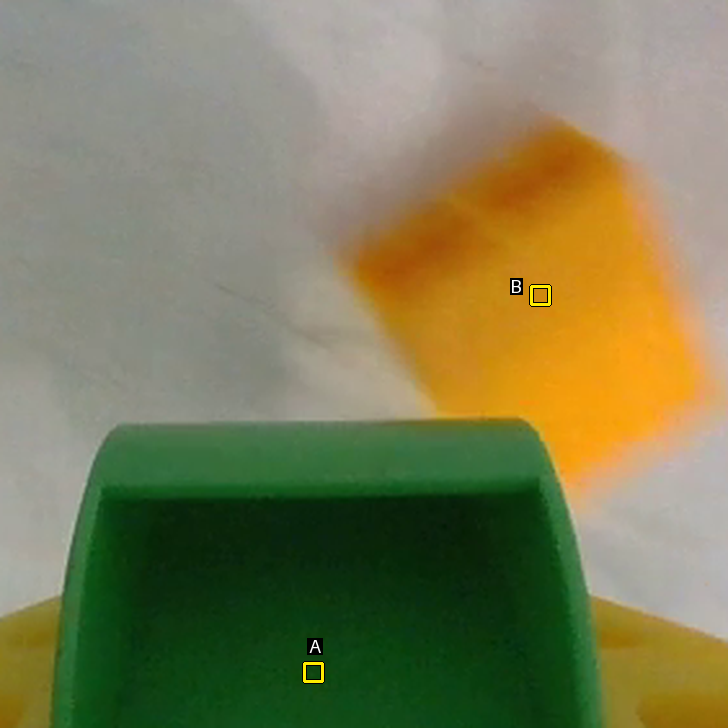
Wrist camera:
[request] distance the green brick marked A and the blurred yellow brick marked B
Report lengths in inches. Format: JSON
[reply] {"value_in": 2.0}
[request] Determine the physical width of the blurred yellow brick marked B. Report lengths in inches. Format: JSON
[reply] {"value_in": 1.2}
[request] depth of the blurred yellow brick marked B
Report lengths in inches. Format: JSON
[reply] {"value_in": 4.3}
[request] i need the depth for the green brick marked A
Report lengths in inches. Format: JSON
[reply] {"value_in": 3.0}
